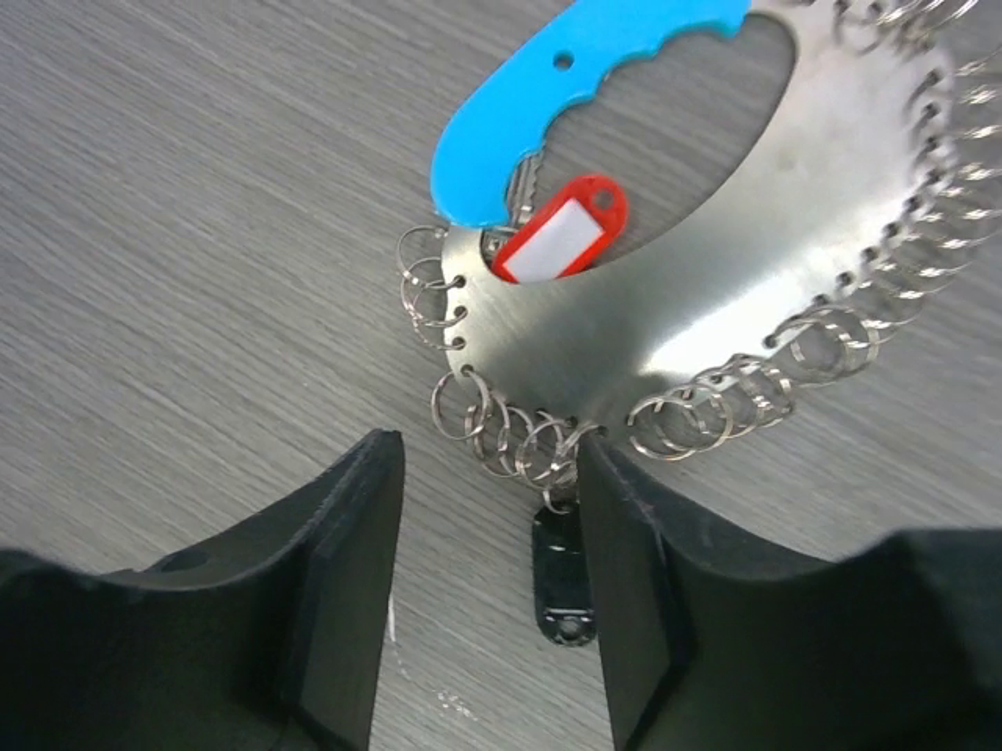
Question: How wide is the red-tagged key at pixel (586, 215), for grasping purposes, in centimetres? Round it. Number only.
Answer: 2

